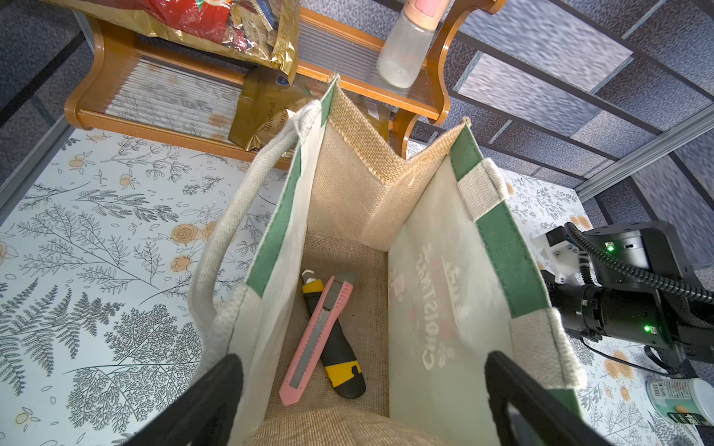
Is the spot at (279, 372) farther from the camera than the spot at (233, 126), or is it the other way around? the spot at (233, 126)
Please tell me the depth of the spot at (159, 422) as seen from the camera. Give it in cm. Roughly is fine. 6 cm
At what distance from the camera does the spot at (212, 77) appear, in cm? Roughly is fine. 45 cm
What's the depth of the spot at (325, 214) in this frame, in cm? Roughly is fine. 33 cm
